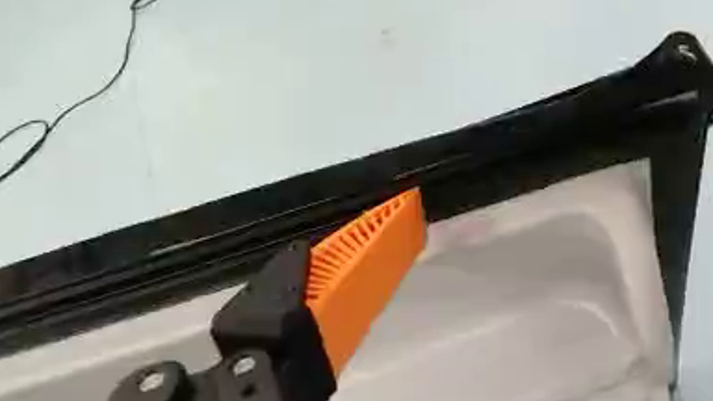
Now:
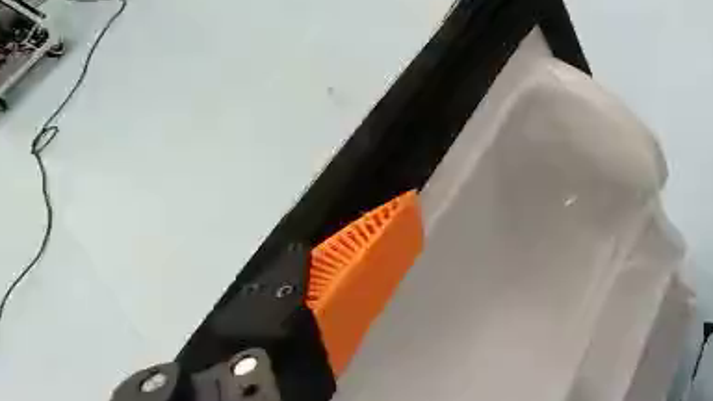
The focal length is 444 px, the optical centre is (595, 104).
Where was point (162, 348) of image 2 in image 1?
[169, 195]
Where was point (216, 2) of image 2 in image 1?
out of view
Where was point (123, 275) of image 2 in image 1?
[162, 128]
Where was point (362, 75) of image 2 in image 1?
[416, 28]
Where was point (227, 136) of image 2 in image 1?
[289, 44]
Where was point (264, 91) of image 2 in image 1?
[332, 18]
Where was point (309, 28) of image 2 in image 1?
out of view
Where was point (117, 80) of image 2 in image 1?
out of view
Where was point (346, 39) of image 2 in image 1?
out of view
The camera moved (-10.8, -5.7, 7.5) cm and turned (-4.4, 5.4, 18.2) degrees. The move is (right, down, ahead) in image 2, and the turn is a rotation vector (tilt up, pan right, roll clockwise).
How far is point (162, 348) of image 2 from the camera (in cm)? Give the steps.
Match in image 1: (169, 195)
Lens distortion: too large to triangulate
Estimated depth ≈ 104.7 cm
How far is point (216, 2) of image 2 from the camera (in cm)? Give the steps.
Match in image 1: out of view, so can't triangulate
Estimated depth ≈ 186.7 cm
